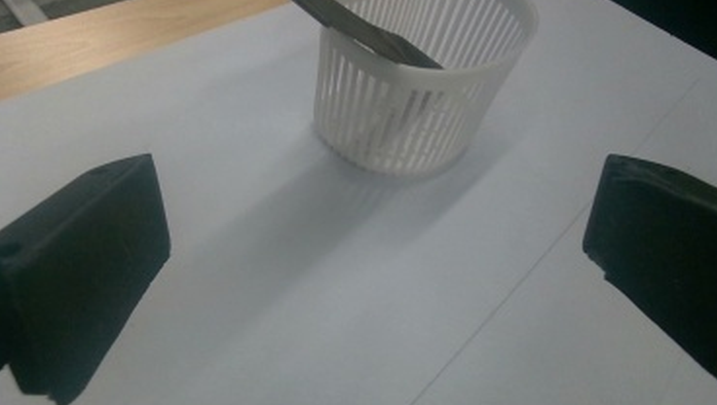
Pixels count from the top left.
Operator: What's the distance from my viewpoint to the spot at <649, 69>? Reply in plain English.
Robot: 43.1 centimeters from the camera.
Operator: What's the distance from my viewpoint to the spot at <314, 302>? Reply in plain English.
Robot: 22.5 centimeters from the camera.
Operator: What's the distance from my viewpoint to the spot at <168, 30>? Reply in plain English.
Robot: 36.0 centimeters from the camera.
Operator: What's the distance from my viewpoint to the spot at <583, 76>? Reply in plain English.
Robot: 40.0 centimeters from the camera.
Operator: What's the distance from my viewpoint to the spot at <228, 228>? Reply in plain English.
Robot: 24.1 centimeters from the camera.
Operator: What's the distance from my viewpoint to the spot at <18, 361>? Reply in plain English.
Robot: 5.5 centimeters from the camera.
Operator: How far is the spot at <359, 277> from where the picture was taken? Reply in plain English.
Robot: About 23.9 centimeters.
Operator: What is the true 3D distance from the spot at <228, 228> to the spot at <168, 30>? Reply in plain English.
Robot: Best guess: 22.1 centimeters.
